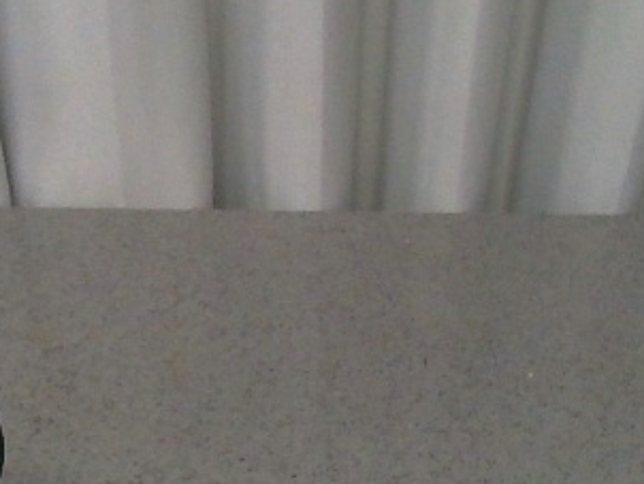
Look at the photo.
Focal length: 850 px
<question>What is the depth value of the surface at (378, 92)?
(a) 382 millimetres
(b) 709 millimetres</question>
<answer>b</answer>
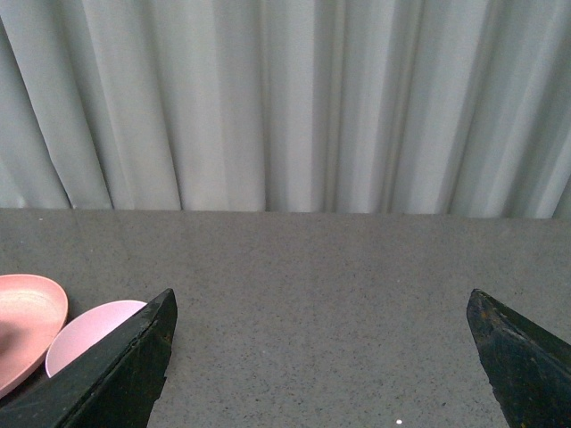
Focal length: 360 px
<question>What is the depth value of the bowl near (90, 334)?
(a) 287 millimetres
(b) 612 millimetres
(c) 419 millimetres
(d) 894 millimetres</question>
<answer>c</answer>
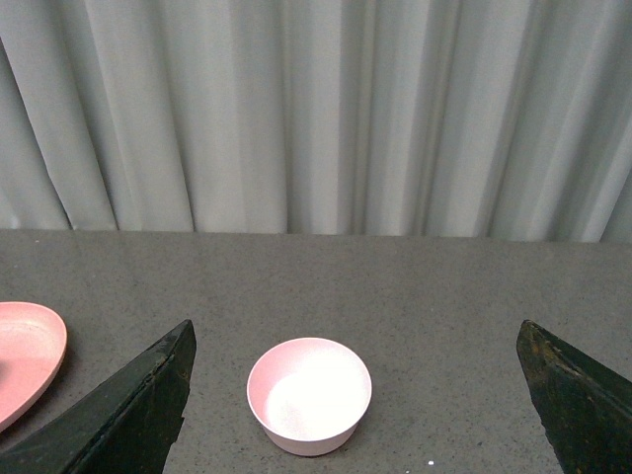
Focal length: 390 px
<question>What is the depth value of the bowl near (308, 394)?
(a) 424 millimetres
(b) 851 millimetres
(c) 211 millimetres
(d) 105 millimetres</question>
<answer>a</answer>
